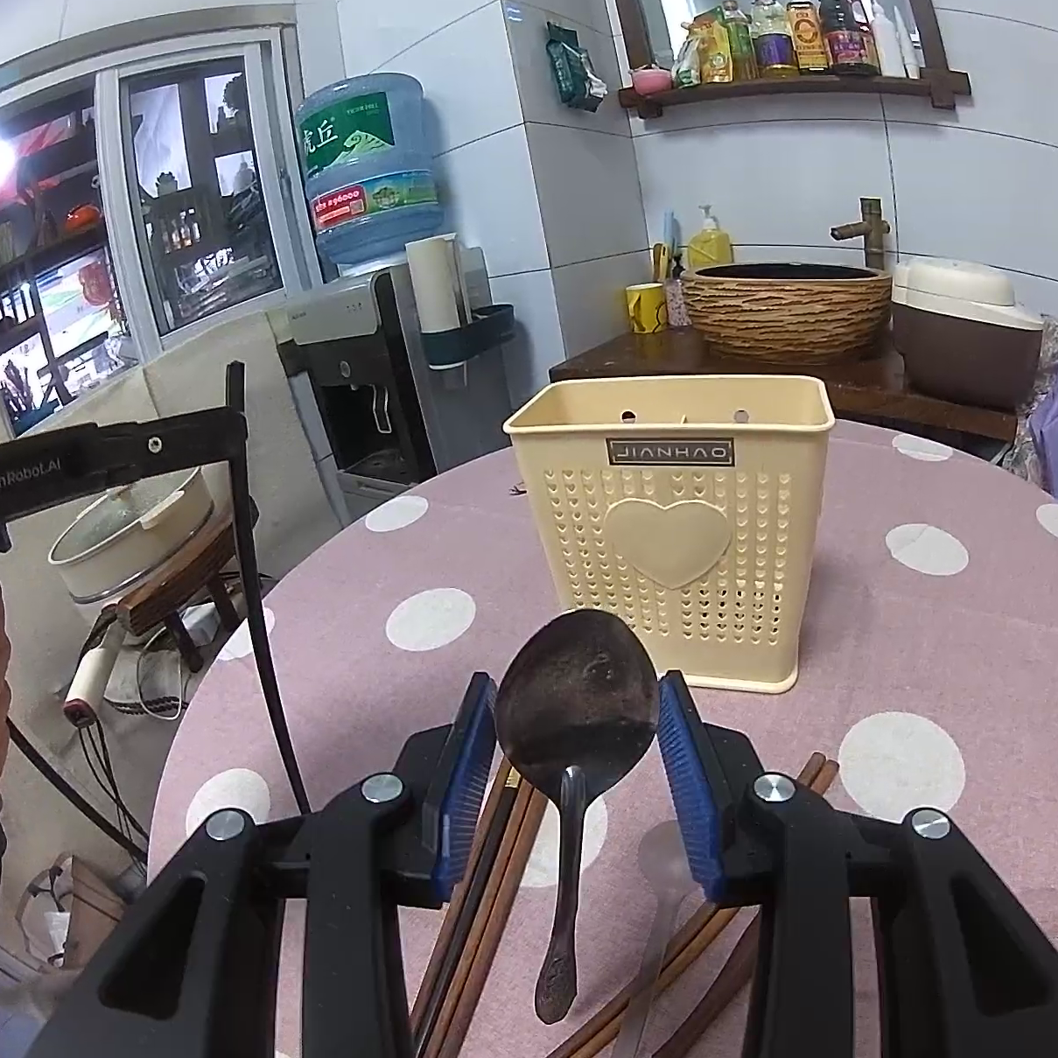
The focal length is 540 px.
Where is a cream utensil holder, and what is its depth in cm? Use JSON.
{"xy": [675, 496], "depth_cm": 22.5}
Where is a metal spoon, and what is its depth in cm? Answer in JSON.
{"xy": [578, 694], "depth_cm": 11.0}
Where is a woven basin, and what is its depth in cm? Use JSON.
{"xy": [767, 311], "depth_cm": 70.4}
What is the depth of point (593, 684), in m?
0.111
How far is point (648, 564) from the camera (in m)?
0.250
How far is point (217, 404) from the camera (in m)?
0.872
